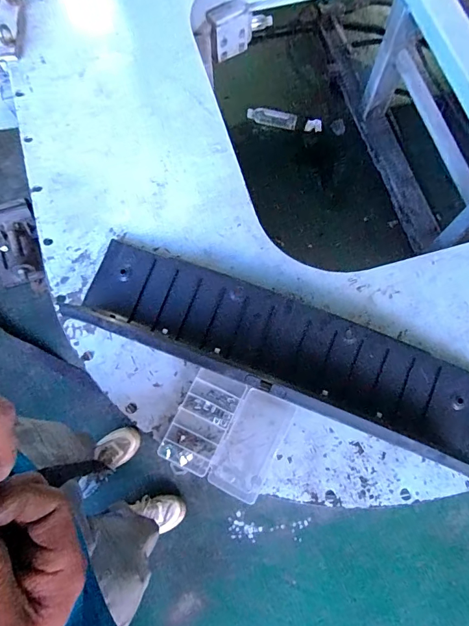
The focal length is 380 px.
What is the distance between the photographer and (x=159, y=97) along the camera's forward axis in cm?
105.5

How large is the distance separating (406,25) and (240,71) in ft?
2.506

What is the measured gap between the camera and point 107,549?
0.513 metres

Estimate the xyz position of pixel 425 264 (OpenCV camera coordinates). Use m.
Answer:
(0.448, -0.109, 0.897)

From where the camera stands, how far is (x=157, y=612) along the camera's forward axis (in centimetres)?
104.7

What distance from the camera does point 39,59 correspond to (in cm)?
109.8

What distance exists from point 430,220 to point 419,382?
3.313 feet

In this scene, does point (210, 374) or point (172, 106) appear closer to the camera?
point (210, 374)

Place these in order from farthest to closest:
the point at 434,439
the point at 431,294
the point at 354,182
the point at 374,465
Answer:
the point at 354,182, the point at 431,294, the point at 374,465, the point at 434,439

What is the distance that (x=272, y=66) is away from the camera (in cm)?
184.8

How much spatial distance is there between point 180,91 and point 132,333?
27.52 inches

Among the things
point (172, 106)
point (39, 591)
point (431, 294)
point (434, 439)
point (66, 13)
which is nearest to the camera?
point (39, 591)

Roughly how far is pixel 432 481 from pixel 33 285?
4.522 ft

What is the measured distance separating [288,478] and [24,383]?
102.0 cm

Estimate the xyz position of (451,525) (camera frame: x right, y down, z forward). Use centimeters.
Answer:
(73.1, 71.8, 121.1)

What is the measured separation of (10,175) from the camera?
162.1 centimetres

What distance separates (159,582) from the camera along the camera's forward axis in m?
1.080

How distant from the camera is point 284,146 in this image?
1.762 m

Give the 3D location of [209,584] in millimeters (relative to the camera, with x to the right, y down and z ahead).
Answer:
(-77, 837, 1099)

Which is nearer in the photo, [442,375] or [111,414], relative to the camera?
[442,375]

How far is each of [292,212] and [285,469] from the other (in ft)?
4.267

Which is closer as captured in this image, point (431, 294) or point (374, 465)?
point (374, 465)

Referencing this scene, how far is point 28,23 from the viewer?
1.143 meters
